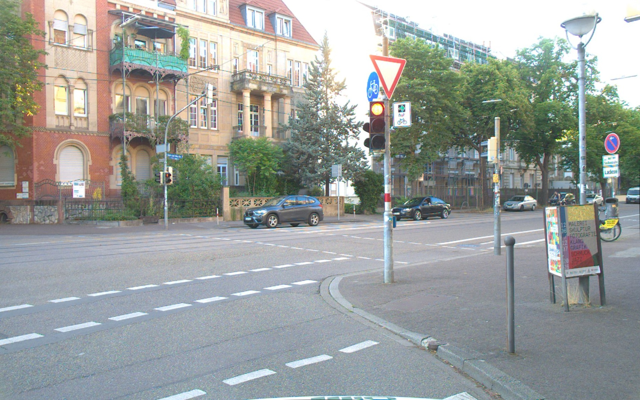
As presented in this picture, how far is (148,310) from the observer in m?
7.46

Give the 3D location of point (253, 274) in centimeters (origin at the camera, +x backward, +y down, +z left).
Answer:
(-1096, 150, 147)

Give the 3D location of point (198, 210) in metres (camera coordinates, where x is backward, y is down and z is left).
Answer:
(-32.16, 0.76, 7.56)

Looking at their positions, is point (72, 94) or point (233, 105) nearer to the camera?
point (72, 94)

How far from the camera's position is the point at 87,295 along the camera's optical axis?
8811 mm

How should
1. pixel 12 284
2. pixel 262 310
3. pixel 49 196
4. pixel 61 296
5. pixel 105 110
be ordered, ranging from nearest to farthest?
1. pixel 262 310
2. pixel 61 296
3. pixel 12 284
4. pixel 49 196
5. pixel 105 110

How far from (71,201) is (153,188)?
640 cm

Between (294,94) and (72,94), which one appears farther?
(294,94)

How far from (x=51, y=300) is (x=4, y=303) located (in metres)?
0.65

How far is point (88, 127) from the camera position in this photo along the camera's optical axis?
108 feet

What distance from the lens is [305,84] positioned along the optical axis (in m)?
39.8

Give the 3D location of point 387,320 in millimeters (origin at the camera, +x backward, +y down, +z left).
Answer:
(-6699, 1462, -777)

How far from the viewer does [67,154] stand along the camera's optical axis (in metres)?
32.3

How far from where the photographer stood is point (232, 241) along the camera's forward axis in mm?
18640

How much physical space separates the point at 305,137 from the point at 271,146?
3.48 metres

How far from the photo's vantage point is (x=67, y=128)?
105ft

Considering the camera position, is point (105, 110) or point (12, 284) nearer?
point (12, 284)

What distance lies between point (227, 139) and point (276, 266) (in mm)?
29540

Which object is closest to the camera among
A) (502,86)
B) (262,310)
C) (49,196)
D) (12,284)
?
(262,310)

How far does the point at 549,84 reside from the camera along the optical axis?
173 ft

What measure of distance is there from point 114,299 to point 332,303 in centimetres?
335

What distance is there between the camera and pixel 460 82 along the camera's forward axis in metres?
39.5

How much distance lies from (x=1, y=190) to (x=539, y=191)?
184 ft
